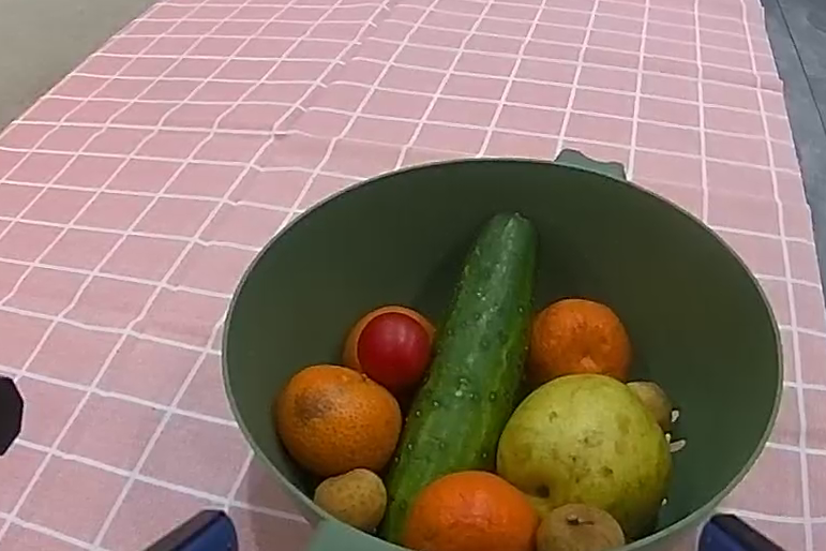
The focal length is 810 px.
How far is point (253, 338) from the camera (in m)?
0.28
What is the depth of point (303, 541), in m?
0.30
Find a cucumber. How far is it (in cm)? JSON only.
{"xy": [467, 396], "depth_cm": 29.3}
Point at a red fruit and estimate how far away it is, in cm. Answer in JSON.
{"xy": [395, 347], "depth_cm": 30.0}
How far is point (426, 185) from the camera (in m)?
0.34
